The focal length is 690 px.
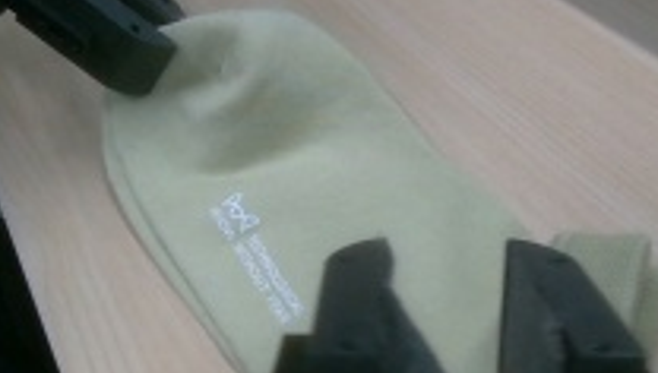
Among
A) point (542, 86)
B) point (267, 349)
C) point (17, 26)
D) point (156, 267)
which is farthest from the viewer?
point (17, 26)

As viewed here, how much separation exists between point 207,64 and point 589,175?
120 millimetres

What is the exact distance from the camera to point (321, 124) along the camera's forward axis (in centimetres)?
21.5

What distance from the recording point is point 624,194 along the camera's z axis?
18.0 centimetres

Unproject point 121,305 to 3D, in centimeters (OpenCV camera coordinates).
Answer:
(-5.5, 3.2, 18.6)

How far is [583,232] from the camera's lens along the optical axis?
0.174 metres

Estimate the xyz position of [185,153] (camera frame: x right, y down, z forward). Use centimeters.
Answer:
(-4.3, -1.0, 21.6)

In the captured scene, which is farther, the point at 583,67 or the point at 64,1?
the point at 583,67

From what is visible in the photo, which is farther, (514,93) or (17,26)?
(17,26)

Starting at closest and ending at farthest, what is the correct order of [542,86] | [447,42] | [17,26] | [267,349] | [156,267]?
[267,349] < [156,267] < [542,86] < [447,42] < [17,26]

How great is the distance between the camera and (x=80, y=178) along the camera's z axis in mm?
224

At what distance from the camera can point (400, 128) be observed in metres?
0.210

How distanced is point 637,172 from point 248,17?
0.128 m

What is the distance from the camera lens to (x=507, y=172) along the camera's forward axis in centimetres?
19.3

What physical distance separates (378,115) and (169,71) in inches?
2.55

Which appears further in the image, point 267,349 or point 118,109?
point 118,109

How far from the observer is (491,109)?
0.212m

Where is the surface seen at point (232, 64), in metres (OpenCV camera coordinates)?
(-0.029, -0.037, 0.221)

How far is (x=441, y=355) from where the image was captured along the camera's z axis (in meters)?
0.155

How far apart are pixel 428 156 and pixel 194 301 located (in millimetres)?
77

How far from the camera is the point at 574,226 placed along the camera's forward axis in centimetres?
17.6

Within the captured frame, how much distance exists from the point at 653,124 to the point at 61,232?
17.6 cm

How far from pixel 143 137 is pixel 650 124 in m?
0.153
